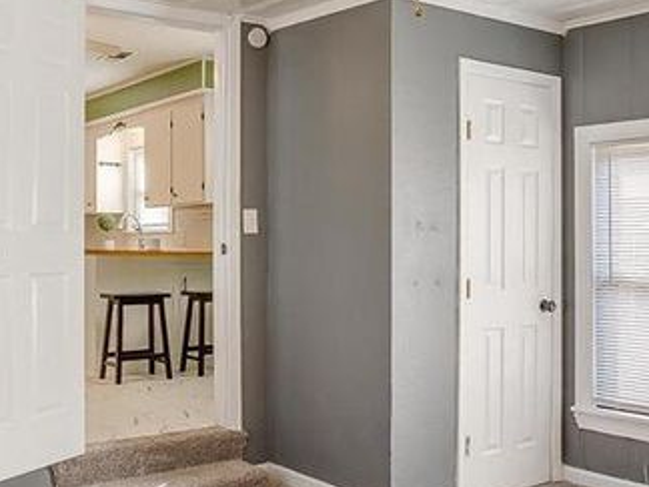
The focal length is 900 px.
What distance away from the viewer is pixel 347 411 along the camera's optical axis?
13.8ft

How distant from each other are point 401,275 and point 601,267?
1.14m

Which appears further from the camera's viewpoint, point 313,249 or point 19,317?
point 313,249

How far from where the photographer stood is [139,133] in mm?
7934

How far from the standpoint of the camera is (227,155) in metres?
4.62

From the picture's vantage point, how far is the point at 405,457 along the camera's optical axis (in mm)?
3993

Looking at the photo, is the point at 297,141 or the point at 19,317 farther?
the point at 297,141

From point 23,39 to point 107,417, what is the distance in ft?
7.77

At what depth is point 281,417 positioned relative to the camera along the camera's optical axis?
4593 millimetres

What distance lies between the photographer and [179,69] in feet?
24.1

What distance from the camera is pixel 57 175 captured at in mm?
3895

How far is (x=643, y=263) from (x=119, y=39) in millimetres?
3819

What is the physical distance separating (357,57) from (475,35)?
598 mm

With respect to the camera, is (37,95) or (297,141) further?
(297,141)

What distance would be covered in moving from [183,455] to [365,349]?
1.08m

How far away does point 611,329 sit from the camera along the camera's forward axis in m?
4.39

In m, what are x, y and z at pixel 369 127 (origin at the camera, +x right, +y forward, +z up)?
(0.21, 4.06, 0.53)

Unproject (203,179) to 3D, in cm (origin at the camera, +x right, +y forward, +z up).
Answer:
(-90, 696, 49)

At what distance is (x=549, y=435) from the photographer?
15.0 feet

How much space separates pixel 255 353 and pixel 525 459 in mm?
1469

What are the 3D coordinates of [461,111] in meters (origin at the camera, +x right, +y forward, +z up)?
(0.65, 4.20, 0.62)
